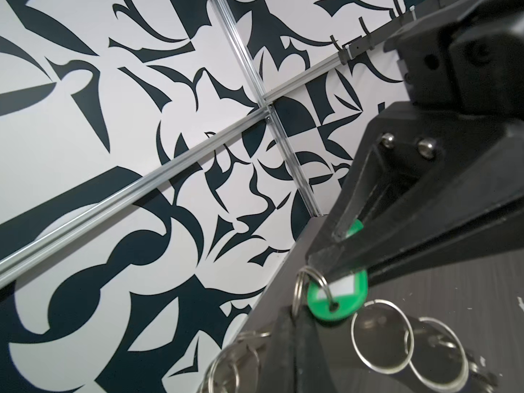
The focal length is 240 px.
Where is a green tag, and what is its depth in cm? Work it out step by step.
Position in the image: (349, 289)
Edges: (307, 304), (367, 291)
Span in the image = √((367 − 307)² + (304 − 291)²) = 61 px
Actual span ≈ 2.1 cm
Distance = focal length × actual span ÷ span in the image = 240 × 2.1 ÷ 61 = 8.3 cm
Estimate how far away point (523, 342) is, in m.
0.345
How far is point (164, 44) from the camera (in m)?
0.610
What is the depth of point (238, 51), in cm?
78.9
